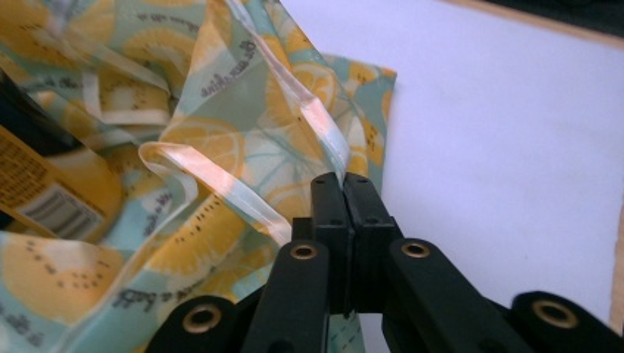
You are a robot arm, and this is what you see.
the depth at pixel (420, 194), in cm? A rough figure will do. 17 cm.
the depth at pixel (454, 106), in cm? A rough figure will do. 21 cm.
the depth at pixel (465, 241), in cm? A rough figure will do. 16 cm.
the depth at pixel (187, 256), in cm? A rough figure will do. 9 cm.
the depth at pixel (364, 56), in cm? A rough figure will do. 24 cm.
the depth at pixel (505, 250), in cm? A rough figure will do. 16 cm.
